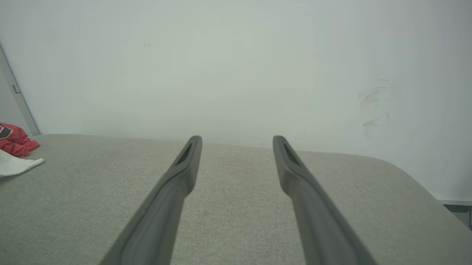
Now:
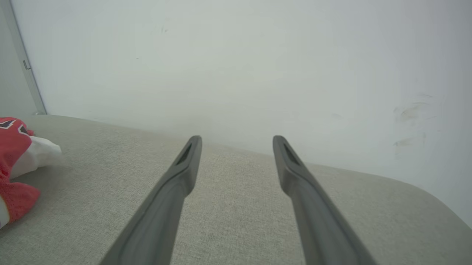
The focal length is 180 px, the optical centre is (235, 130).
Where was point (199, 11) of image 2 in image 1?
[177, 25]
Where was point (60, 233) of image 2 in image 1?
[82, 226]
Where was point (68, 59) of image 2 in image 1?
[57, 80]
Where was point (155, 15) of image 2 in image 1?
[136, 32]
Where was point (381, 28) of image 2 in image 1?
[337, 26]
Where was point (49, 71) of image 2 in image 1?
[39, 93]
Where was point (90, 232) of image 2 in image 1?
[107, 222]
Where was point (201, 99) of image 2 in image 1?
[188, 104]
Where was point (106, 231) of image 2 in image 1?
[120, 219]
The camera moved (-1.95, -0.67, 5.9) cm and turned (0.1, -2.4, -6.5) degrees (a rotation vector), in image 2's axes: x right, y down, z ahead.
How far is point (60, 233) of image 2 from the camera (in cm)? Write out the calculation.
Match in image 1: (82, 226)
Lens distortion: too large to triangulate
Depth ≈ 19.5 cm
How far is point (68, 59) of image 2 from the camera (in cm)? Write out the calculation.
Match in image 1: (57, 80)
Lens distortion: too large to triangulate
Depth ≈ 64.8 cm
